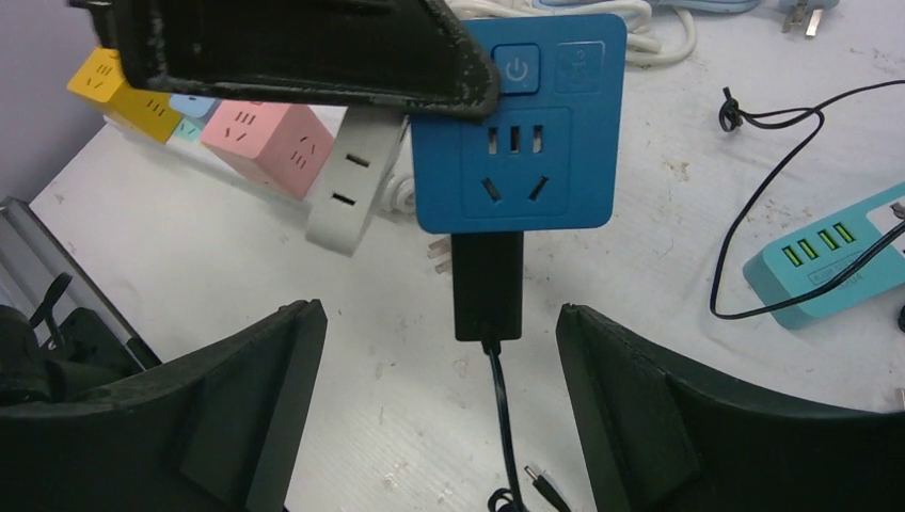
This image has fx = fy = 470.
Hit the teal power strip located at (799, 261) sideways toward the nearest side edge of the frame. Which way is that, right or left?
right
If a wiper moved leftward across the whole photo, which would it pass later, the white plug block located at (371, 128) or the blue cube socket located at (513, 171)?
the white plug block
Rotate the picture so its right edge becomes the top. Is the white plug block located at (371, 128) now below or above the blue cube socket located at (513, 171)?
below
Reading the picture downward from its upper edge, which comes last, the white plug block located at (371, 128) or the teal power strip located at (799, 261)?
the teal power strip
